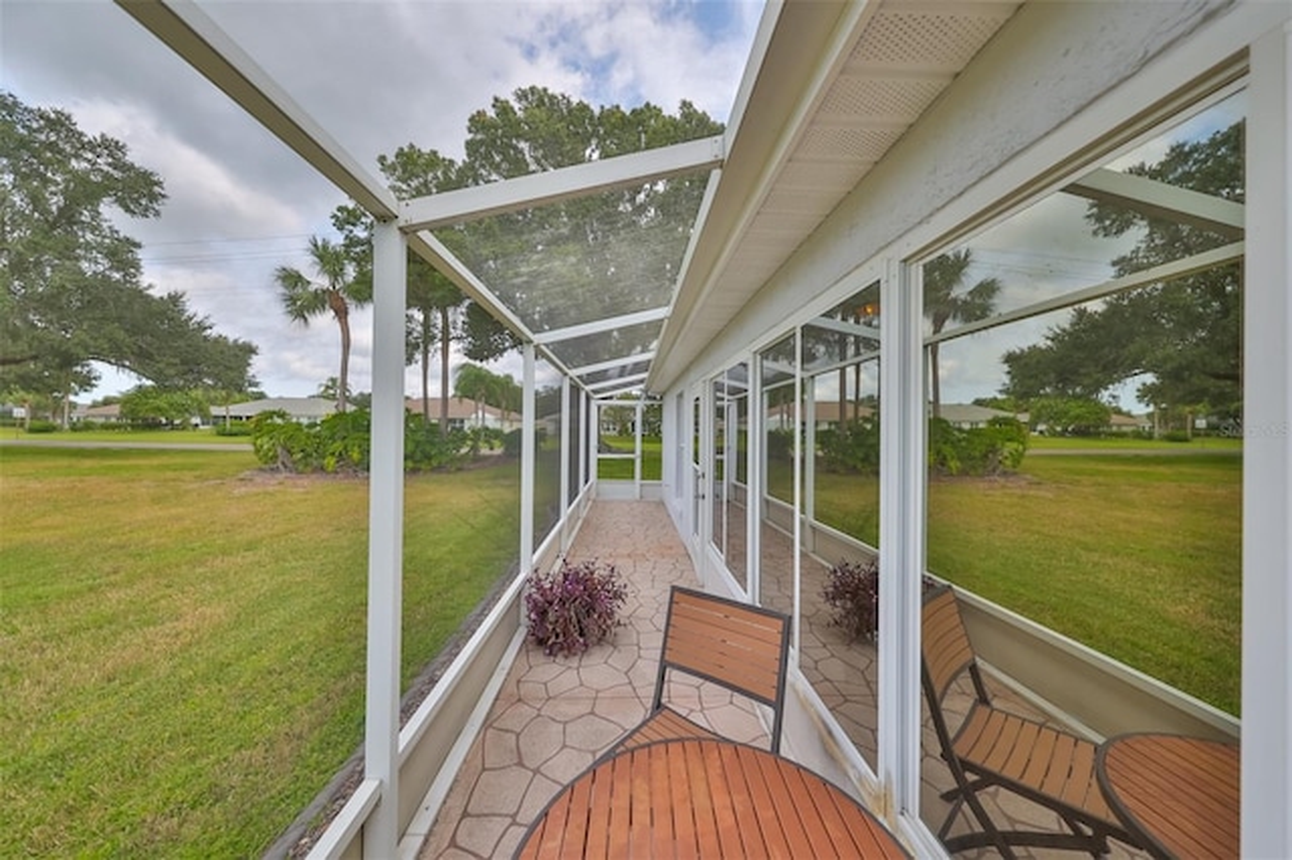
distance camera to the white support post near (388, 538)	2185 millimetres
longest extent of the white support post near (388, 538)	2369 millimetres
